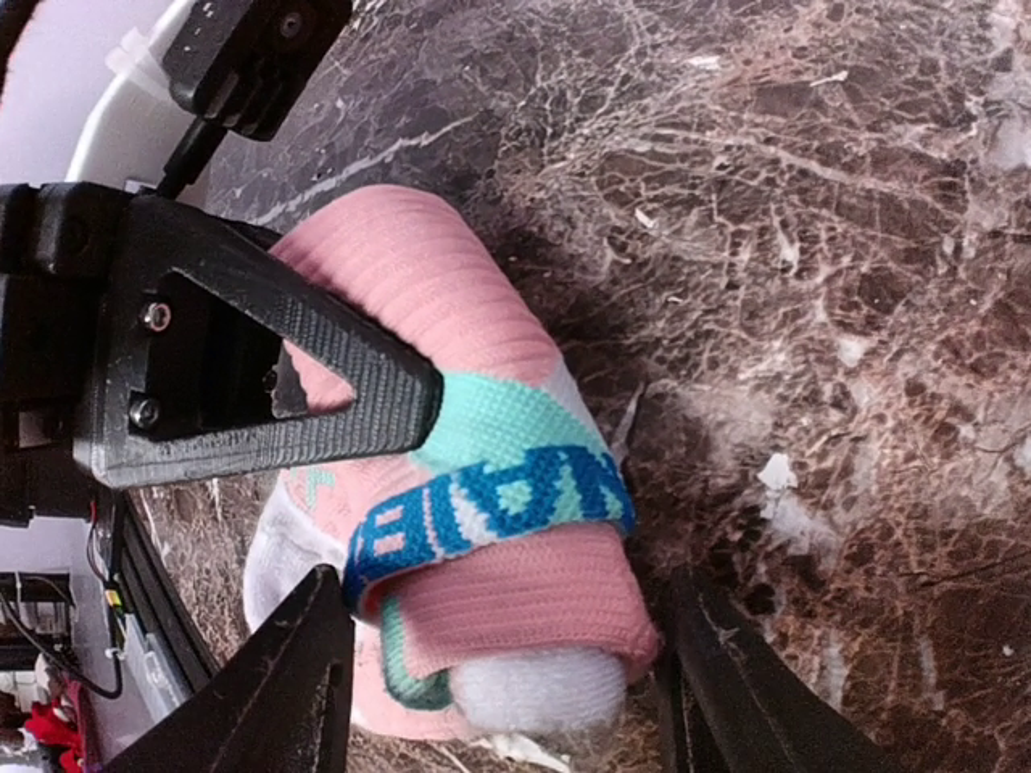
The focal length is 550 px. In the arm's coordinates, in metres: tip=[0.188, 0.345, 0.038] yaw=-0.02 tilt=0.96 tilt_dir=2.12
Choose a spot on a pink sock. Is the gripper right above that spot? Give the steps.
Pink sock: pixel (524, 635)
Where the gripper would land: (507, 584)
Offset right in the image ≈ 0.007 m
Offset up in the image ≈ -0.006 m
Image right, in the arm's axes = (cos(yaw), sin(yaw)) = (cos(-0.02), sin(-0.02)) = (1.000, -0.020)
Image up, in the arm's axes = (-sin(yaw), cos(yaw)) = (0.020, 1.000)
Move = offset right · image right + offset up · image up = 0.007 · (1.000, -0.020) + (-0.006) · (0.020, 1.000) = (0.007, -0.006) m
Goal = tip + move = (0.188, 0.345) + (0.007, -0.006) = (0.195, 0.339) m
Distance to move = √(0.007² + (-0.006)²) = 0.009 m
Lined up (within 0.02 m)? 0.009 < 0.02, so yes
